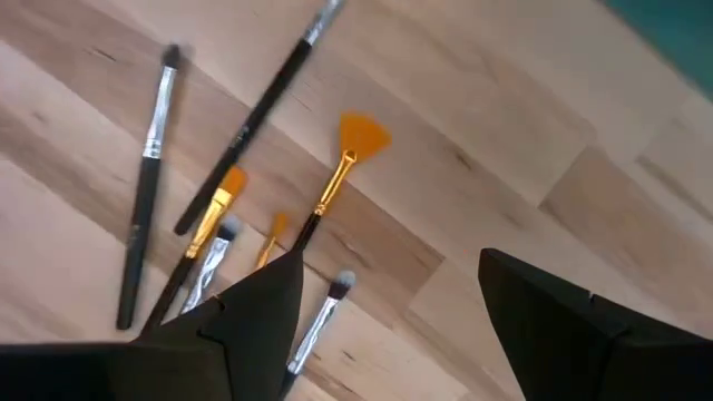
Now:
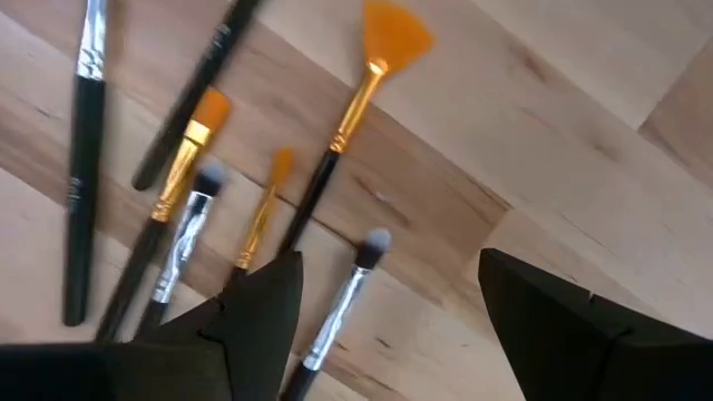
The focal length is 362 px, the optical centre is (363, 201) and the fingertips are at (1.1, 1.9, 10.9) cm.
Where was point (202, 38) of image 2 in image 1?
[230, 133]
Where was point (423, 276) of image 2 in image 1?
[379, 307]
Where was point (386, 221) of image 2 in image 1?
[352, 265]
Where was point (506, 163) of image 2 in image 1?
[442, 226]
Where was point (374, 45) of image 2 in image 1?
[348, 141]
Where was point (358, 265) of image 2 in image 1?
[331, 296]
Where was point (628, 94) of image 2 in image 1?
[530, 181]
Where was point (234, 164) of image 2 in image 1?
[247, 219]
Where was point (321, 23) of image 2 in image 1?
[313, 125]
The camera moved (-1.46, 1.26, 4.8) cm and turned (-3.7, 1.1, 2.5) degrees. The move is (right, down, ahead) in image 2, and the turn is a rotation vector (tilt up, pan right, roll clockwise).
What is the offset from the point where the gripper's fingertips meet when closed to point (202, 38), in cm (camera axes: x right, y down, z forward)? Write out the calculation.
In image 1: (230, 133)
Lens distortion: small
With the camera's turn undone = (230, 133) rotated by (3.7, -1.1, -2.5) degrees = (217, 114)
Parallax in y = 114 - 38 = 76 px
Pixels from centre = 114 - 201 = -87 px
Depth = (focal length * move down - pixels from centre * move ahead) / parallax = (362 * 1.26 - (-87) * 4.8) / 76 = (456.12 - (-417.6)) / 76 = 873.72 / 76 = 11.5 cm
Right of the camera = (x - centre x) * depth / focal length = (202 - 363) * 11.5 / 362 = -5.1 cm
Down from the camera = (y - centre y) * depth / focal length = (38 - 201) * 11.5 / 362 = -5.2 cm
From the fingertips = (right, down, depth) - fingertips = (-5.1, -5.2, 11.5) - (1.1, 1.9, 10.9) = (-6.2, -7.1, 0.6) cm
Between the fingers? no
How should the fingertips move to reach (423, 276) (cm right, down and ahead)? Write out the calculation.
In image 1: (379, 307)
Lens distortion: small
With the camera's turn undone = (379, 307) rotated by (3.7, -1.1, -2.5) degrees = (376, 281)
Parallax in x = 376 - 423 = -47 px
Pixels from centre = 376 - 363 = 13 px
Depth = (focal length * move right - pixels from centre * move ahead) / parallax = (362 * (-1.46) - 13 * 4.8) / (-47) = (-528.52 - 62.4) / (-47) = -590.92 / (-47) = 12.6 cm
Right of the camera = (x - centre x) * depth / focal length = (423 - 363) * 12.6 / 362 = 2.1 cm
Down from the camera = (y - centre y) * depth / focal length = (276 - 201) * 12.6 / 362 = 2.6 cm
From the fingertips = (right, down, depth) - fingertips = (2.1, 2.6, 12.6) - (1.1, 1.9, 10.9) = (1.0, 0.7, 1.7) cm
Between the fingers? maybe
